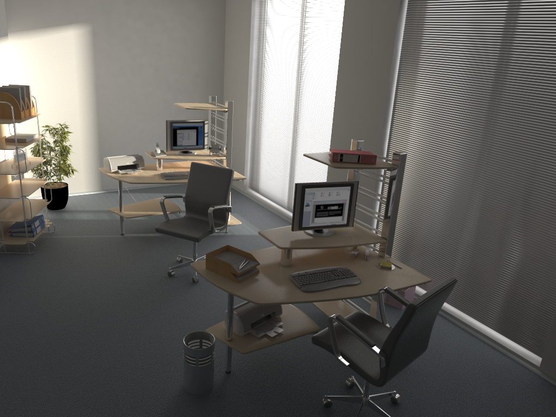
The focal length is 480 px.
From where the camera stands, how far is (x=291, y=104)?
21.1ft

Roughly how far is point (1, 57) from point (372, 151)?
403cm

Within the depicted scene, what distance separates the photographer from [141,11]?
6634mm

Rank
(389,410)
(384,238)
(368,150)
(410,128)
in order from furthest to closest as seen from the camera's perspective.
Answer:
(368,150), (410,128), (384,238), (389,410)

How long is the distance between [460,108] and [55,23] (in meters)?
5.07

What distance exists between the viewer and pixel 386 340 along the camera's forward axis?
2.64m

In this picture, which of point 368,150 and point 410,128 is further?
point 368,150

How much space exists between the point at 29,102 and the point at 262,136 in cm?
304

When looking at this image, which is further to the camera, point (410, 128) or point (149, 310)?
point (410, 128)

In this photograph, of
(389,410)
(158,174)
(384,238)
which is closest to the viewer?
(389,410)

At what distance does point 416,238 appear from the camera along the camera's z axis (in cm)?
469

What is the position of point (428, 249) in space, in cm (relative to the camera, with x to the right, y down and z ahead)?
(143, 39, 458)

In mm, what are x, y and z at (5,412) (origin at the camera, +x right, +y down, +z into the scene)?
(-1692, 1265, 2986)

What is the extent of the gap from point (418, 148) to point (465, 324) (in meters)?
1.65

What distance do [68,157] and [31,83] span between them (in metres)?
1.05

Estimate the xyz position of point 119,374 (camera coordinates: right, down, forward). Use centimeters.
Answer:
(-111, 117, 338)

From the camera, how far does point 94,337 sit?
377 cm

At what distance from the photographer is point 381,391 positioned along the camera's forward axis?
3.39 metres

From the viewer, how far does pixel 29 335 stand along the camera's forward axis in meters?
3.73

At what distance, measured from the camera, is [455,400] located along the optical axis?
132 inches

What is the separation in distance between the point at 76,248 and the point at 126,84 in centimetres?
269

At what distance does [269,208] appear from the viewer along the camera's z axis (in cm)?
683

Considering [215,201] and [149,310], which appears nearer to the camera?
[149,310]
